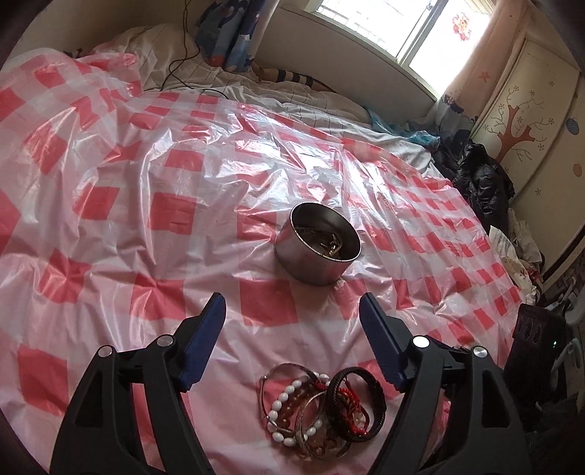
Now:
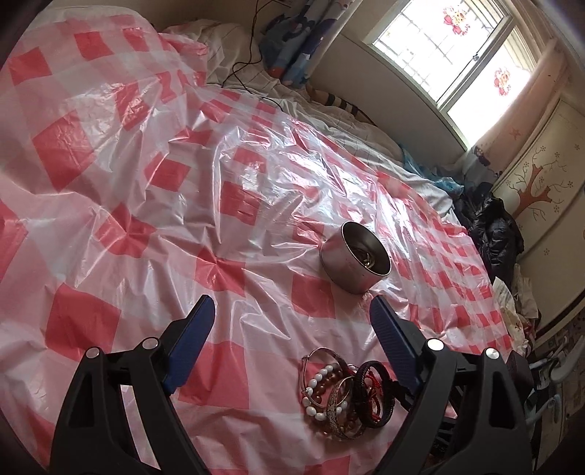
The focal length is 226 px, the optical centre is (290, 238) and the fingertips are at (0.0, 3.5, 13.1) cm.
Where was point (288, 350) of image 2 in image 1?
[240, 374]
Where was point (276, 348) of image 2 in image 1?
[225, 374]
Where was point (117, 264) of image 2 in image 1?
[58, 315]
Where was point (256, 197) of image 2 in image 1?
[190, 201]
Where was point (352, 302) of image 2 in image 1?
[320, 298]
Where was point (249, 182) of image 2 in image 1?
[182, 187]
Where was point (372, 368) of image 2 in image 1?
[350, 375]
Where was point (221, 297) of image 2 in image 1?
[159, 326]
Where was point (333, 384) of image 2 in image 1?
[301, 404]
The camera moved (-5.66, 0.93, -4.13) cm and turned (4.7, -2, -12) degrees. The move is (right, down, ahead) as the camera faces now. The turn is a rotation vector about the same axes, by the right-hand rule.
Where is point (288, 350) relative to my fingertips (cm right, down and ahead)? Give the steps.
In image 1: (240, 374)
Lens distortion: too large to triangulate
Estimated depth ~ 19.0 cm
Right of the camera ~ -0.2 cm
Down from the camera ~ 10.4 cm
From the fingertips = (right, down, depth) - fingertips = (-0.2, 10.4, 19.0) - (0.0, 3.5, 13.1) = (-0.2, 6.9, 5.9) cm
If I closed now, would that point be between the fingertips? no
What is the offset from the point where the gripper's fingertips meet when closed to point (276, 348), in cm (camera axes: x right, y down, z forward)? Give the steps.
In image 1: (225, 374)
Lens distortion: too large to triangulate
Estimated depth ~ 18.5 cm
Right of the camera ~ -1.2 cm
Down from the camera ~ 9.9 cm
From the fingertips = (right, down, depth) - fingertips = (-1.2, 9.9, 18.5) - (0.0, 3.5, 13.1) = (-1.2, 6.4, 5.4) cm
If I closed now, would that point be between the fingertips? no
